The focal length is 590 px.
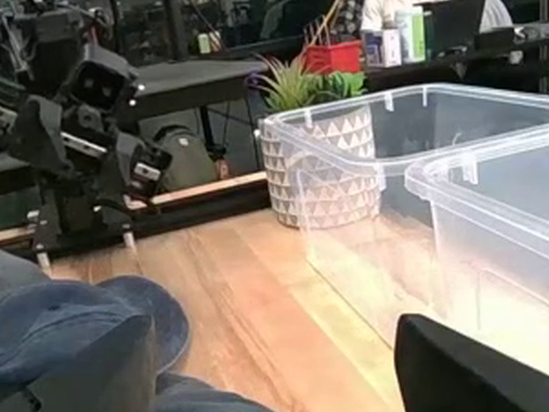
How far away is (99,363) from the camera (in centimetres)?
8.1

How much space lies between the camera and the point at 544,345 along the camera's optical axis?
10.97 inches

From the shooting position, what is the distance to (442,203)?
0.991 ft

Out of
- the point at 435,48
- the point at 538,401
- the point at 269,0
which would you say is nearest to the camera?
the point at 538,401

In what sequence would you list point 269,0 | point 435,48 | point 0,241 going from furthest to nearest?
1. point 269,0
2. point 435,48
3. point 0,241

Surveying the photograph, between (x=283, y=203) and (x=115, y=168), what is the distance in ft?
0.725

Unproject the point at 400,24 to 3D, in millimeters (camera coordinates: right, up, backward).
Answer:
(575, 837, -2848)

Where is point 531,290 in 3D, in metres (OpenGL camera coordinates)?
(0.115, -0.039, -0.275)

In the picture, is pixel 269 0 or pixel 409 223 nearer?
pixel 409 223

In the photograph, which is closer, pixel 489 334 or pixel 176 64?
pixel 489 334

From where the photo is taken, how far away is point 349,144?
631mm

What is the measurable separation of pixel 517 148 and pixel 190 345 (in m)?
0.283

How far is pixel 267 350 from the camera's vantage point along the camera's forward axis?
0.457 meters

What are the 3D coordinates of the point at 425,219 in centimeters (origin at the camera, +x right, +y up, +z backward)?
(8.8, -0.9, -35.7)

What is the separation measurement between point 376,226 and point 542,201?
10.5 centimetres

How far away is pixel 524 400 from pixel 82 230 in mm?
741

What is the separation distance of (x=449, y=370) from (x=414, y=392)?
1.4 centimetres

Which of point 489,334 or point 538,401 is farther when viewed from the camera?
point 489,334

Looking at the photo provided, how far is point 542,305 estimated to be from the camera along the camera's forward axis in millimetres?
271

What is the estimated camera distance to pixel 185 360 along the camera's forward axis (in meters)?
0.461

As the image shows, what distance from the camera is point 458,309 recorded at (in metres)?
0.349

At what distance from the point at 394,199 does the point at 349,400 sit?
5.24 inches

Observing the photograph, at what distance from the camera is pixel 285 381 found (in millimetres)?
413
